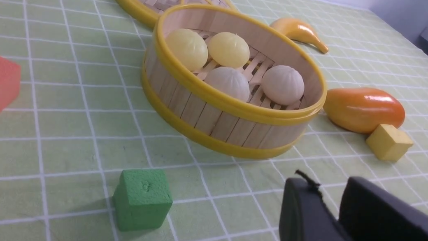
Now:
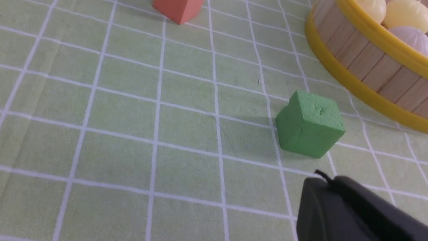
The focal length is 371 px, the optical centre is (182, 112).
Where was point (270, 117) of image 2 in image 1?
[107, 197]
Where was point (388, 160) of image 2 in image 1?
[226, 202]
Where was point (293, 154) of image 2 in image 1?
[133, 233]
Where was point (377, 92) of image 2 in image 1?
[209, 135]
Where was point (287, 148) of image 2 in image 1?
[126, 229]
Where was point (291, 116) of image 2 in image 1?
[122, 198]
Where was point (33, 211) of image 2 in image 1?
out of view
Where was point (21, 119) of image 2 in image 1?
out of view
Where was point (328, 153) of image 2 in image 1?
[168, 217]
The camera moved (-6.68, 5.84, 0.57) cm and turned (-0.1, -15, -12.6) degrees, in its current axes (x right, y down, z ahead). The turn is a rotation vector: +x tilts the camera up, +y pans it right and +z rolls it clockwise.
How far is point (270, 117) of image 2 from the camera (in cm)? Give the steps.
Same point in image 1: (107, 197)
Lens distortion: small
Without the rotation = (107, 197) rotated by (0.1, 15, 12.6) degrees = (188, 187)
Parallax in x = 188 - 270 = -82 px
Pixels from centre = 188 - 182 = 6 px
Depth = (focal length * move right - pixels from centre * move ahead) / parallax = (371 * (-6.68) - 6 * 0.57) / (-82) = (-2478.28 - 3.42) / (-82) = -2481.7 / (-82) = 30.3 cm
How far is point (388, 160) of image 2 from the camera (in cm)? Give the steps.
Same point in image 1: (226, 202)
Lens distortion: small
Without the rotation = (226, 202) rotated by (0.1, 15, 12.6) degrees = (306, 226)
Parallax in x = 306 - 388 = -82 px
Pixels from centre = 306 - 182 = 124 px
Depth = (focal length * move right - pixels from centre * move ahead) / parallax = (371 * (-6.68) - 124 * 0.57) / (-82) = (-2478.28 - 70.68) / (-82) = -2548.96 / (-82) = 31.1 cm
